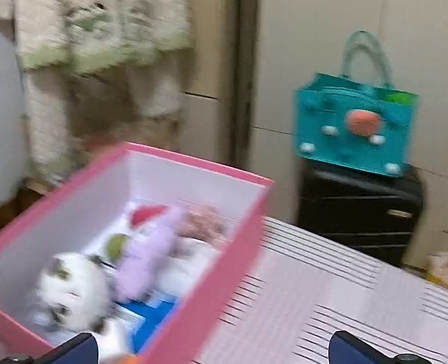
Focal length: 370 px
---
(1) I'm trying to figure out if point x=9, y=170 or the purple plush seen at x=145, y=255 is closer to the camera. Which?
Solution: The purple plush seen at x=145, y=255, by the look of it.
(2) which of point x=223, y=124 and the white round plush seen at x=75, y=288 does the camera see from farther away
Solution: Point x=223, y=124 lies farther out.
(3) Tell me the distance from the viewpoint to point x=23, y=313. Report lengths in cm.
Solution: The camera is 35.2 cm from point x=23, y=313.
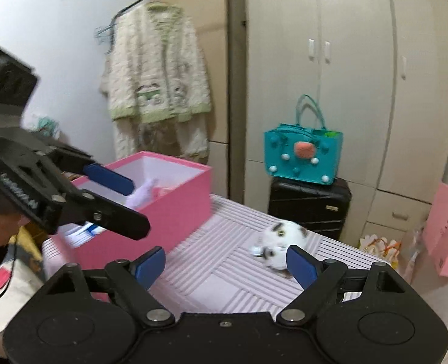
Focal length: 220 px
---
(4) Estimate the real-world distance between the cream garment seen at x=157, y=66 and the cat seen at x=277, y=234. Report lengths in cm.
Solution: It's about 99.6 cm.
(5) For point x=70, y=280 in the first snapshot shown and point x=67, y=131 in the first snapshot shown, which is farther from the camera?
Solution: Point x=67, y=131 in the first snapshot shown is further.
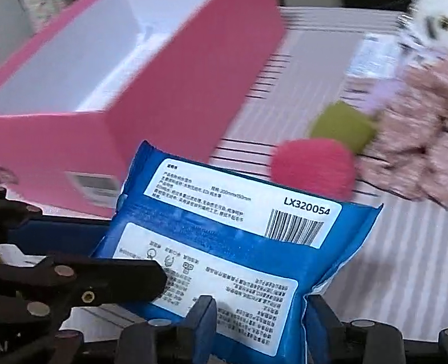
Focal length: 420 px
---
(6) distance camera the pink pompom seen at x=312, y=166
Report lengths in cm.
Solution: It's 26.1 cm away.
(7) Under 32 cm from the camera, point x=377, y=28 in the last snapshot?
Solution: no
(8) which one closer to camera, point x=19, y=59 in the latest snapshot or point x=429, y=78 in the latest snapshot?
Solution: Point x=429, y=78 in the latest snapshot is in front.
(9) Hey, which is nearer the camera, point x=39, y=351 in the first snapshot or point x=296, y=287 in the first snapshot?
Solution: Point x=39, y=351 in the first snapshot is closer to the camera.
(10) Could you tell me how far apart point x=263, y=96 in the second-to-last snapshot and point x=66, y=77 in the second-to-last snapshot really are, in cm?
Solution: Estimated: 124.9 cm.
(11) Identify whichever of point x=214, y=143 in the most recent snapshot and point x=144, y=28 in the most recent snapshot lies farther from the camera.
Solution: Point x=144, y=28 in the most recent snapshot lies farther out.
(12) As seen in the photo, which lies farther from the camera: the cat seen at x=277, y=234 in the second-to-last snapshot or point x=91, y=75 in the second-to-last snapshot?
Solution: Point x=91, y=75 in the second-to-last snapshot, I'd say.
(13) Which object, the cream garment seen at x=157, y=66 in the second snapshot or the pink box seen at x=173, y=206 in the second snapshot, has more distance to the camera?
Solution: The farther one is the cream garment.
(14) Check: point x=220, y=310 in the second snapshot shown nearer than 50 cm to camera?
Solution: yes
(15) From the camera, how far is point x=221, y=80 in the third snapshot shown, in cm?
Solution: I'd say 34.6 cm.
